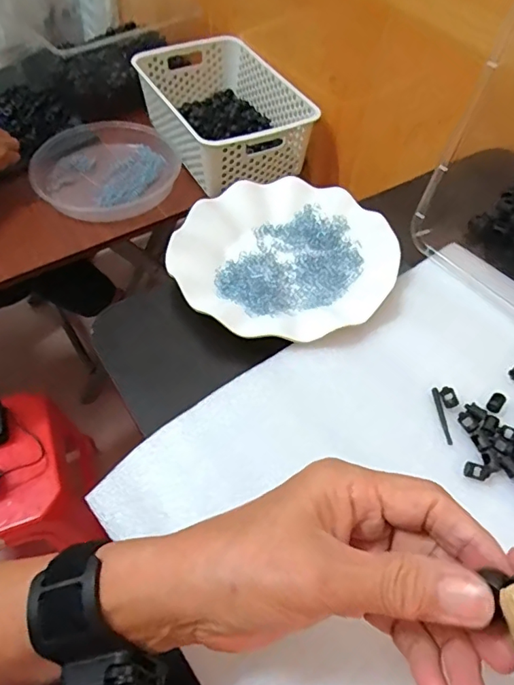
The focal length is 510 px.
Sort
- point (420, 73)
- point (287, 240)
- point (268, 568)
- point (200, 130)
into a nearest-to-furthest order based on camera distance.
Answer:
point (268, 568)
point (287, 240)
point (420, 73)
point (200, 130)

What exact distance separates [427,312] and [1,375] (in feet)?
4.019

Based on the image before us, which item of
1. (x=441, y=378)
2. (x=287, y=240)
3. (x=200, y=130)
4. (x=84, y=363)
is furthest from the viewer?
(x=84, y=363)

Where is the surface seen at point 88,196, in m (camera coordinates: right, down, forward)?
(-0.270, -0.234, 0.817)

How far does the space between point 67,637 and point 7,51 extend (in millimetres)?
1580

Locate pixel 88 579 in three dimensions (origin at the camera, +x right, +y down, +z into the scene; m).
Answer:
(-0.073, 0.102, 0.220)

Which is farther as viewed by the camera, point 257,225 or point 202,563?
point 257,225

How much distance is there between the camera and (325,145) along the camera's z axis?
85.3 centimetres

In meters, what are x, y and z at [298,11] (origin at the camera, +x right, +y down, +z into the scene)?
(0.077, -0.613, 0.945)

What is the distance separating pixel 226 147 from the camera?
742mm

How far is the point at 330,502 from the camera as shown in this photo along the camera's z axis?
206mm

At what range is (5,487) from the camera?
79.4 centimetres

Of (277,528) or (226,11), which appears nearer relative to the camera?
(277,528)

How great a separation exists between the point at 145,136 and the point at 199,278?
0.619 metres

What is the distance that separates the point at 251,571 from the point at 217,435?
0.146 meters

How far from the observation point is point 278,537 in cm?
20.2

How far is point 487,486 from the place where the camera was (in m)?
0.323

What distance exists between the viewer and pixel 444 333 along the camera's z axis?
0.395 metres

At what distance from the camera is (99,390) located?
1.200 m

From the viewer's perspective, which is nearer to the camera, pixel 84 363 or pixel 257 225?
pixel 257 225

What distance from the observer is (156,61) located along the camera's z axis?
90.2cm

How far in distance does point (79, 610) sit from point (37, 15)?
5.549 ft

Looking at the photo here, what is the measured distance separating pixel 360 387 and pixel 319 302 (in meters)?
0.086
